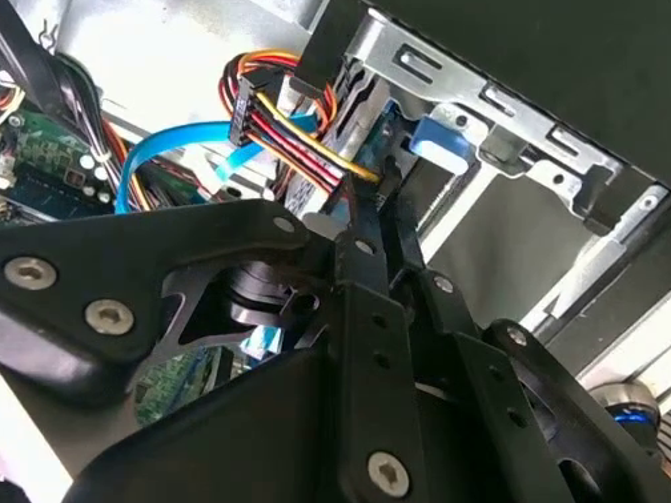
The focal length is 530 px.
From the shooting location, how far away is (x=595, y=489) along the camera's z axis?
95 millimetres

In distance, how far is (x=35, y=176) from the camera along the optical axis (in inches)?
11.93

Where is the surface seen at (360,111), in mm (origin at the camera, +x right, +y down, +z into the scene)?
(8, -46, 172)

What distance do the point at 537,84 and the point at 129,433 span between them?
0.11m

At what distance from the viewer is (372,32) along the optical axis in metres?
0.12

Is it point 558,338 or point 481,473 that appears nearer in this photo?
point 481,473

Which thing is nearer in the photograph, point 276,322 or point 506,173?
point 276,322

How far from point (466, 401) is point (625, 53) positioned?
0.296ft

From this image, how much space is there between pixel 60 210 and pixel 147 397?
180 millimetres

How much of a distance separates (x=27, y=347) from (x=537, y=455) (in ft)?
0.24

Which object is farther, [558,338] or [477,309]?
[477,309]

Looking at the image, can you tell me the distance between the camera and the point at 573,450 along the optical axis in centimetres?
10.1

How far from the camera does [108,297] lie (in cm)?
7.3

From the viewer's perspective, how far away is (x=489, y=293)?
23.8 cm

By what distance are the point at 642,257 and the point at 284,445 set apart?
0.13m

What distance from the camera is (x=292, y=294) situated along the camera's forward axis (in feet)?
0.36

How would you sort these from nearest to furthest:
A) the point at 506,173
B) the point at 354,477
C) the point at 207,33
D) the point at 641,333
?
the point at 354,477
the point at 506,173
the point at 207,33
the point at 641,333

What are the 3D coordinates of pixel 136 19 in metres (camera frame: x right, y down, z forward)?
(-0.106, -0.124, 0.278)

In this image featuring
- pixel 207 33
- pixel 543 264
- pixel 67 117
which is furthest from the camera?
pixel 207 33

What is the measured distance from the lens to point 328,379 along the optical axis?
8.1cm

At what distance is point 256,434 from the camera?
0.07 metres

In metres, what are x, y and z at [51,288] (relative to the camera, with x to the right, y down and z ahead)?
(-0.038, 0.005, 0.069)
